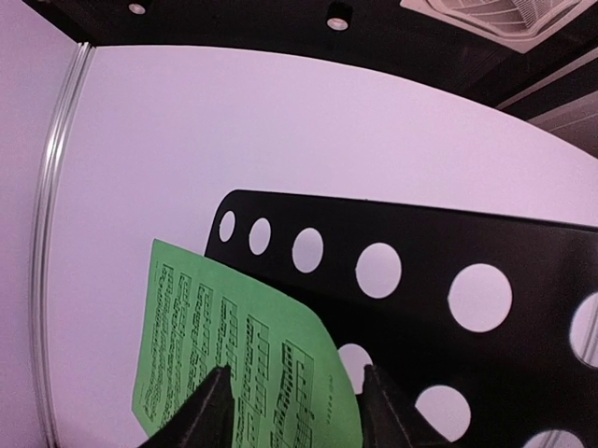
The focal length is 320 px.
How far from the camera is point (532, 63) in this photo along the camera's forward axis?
5.485 ft

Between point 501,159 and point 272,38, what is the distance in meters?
3.123

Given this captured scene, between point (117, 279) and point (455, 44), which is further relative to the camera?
point (455, 44)

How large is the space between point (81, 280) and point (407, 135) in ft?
2.075

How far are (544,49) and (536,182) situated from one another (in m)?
1.947

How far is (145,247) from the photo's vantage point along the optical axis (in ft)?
1.627

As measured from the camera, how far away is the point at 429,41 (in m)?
2.404

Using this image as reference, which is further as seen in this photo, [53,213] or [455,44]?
[455,44]

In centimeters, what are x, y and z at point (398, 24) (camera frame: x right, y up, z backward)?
(88.1, 168.8, -230.3)

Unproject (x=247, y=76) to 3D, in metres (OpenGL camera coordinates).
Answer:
(-0.081, 0.237, -0.485)

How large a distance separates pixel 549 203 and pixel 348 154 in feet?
1.335

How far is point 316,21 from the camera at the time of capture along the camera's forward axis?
2558 millimetres

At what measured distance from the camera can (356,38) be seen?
2.714 meters

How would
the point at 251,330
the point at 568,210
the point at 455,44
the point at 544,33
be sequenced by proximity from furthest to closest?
the point at 455,44, the point at 544,33, the point at 568,210, the point at 251,330

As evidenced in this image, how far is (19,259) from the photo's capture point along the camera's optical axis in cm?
44.2

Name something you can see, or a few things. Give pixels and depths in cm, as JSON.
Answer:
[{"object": "green sheet-music page", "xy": [233, 345], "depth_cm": 12.7}]

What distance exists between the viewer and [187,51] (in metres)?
0.486

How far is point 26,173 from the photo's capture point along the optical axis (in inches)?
16.98
